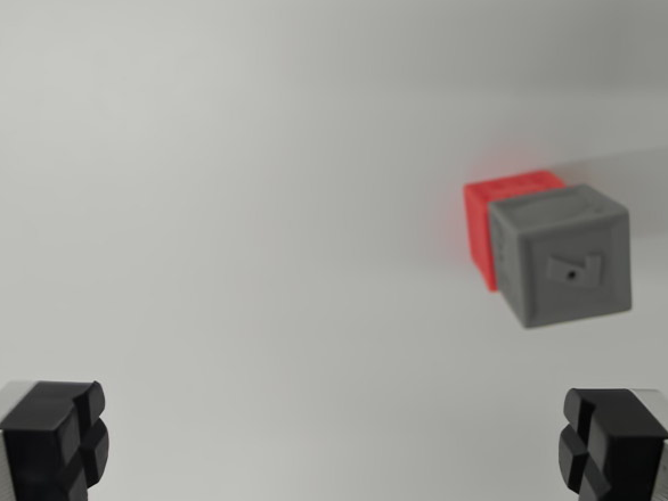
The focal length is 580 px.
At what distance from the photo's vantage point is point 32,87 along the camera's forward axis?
0.361 metres

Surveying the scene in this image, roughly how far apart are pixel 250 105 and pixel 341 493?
31.5cm

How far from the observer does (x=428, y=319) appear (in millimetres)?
415

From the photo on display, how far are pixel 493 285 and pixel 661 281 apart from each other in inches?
5.55

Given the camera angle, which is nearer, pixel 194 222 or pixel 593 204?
pixel 593 204

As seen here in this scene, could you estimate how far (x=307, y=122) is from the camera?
1.203 feet

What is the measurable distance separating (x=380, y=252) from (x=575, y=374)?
0.177m

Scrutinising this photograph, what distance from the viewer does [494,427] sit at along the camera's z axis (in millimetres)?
448

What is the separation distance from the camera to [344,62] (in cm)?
35.3

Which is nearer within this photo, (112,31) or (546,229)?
(546,229)

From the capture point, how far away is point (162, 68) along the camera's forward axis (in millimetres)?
356

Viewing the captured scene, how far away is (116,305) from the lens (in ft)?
1.355

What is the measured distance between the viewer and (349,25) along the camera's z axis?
346mm

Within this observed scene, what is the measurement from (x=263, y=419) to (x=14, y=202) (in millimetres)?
233

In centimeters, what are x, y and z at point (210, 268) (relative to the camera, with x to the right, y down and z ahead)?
(-8.6, 1.2, 40.3)

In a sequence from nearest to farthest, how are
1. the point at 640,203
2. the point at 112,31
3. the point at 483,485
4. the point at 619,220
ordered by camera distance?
1. the point at 619,220
2. the point at 112,31
3. the point at 640,203
4. the point at 483,485

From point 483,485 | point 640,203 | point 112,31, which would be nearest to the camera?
point 112,31

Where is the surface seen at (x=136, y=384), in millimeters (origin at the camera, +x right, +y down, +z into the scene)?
(-147, 100, 436)

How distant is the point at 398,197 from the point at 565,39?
0.454 ft

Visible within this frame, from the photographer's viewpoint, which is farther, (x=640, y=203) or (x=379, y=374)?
(x=379, y=374)

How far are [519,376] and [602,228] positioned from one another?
18.5 centimetres

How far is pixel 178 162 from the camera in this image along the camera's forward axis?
37.6cm

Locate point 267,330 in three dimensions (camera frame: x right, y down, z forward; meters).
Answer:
(-0.048, 0.058, 0.420)
